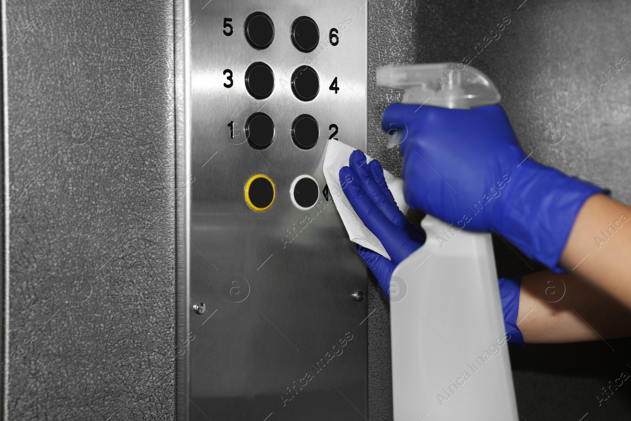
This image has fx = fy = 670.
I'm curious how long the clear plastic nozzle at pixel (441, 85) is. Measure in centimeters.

around 10.1 cm

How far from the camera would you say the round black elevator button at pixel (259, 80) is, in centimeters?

around 59.6 cm

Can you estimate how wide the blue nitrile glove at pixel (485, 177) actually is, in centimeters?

around 9.0 cm

